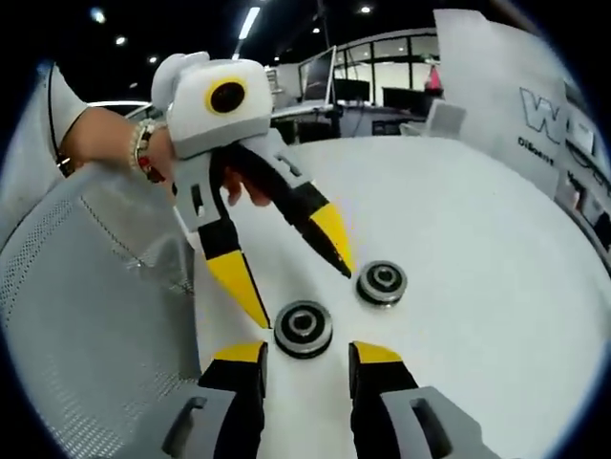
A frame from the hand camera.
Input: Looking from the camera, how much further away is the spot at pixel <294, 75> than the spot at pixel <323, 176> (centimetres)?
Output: 323.5cm
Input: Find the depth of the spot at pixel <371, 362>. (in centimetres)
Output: 7.9cm
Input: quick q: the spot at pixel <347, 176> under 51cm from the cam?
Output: Yes
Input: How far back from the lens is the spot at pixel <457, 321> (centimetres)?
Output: 13.5cm
